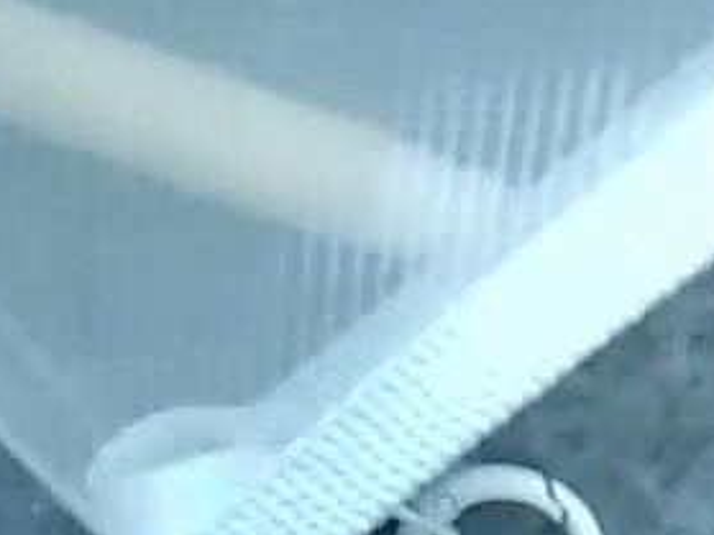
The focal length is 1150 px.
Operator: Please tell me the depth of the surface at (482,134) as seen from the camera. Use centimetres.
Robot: The surface at (482,134) sits about 13.0 cm away.
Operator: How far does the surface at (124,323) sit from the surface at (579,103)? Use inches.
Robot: I'd say 2.3 in.
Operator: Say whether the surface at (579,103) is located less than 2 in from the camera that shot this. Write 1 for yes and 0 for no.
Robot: 0
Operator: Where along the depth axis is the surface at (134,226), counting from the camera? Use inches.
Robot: Roughly 5.3 in from the viewpoint.
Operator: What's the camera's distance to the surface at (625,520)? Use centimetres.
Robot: The surface at (625,520) sits about 14.1 cm away.
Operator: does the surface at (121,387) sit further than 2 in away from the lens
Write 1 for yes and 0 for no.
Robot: 1
